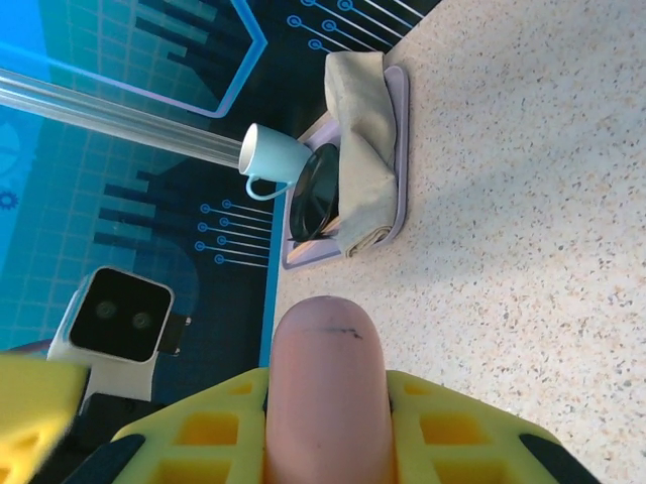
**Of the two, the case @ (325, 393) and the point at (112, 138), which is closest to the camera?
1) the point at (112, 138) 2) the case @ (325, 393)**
2) the case @ (325, 393)

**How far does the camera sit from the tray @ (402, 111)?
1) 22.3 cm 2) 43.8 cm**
2) 43.8 cm

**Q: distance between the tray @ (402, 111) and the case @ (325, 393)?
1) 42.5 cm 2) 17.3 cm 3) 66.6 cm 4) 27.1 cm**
1) 42.5 cm

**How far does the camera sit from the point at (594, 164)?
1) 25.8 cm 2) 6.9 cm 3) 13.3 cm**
1) 25.8 cm

